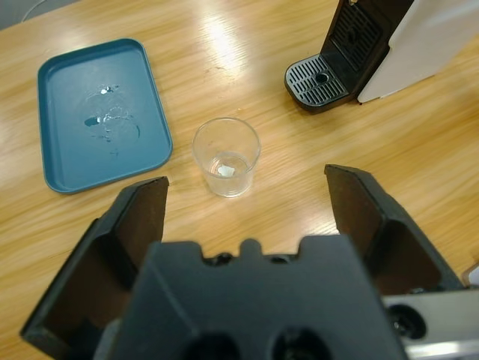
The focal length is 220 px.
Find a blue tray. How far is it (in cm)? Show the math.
Location: (105, 133)
Opposite edges: (41, 131), (158, 97)
Apparent span = √((158 - 41)² + (131 - 97)²) = 122 px
True span ≈ 17.0 cm
Depth = focal length × true span / apparent span = 220 × 17.0 / 122 = 30.7 cm
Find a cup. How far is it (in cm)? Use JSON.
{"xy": [227, 145], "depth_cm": 30.0}
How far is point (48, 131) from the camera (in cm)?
31.4
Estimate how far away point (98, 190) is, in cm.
29.7
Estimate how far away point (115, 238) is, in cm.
7.6
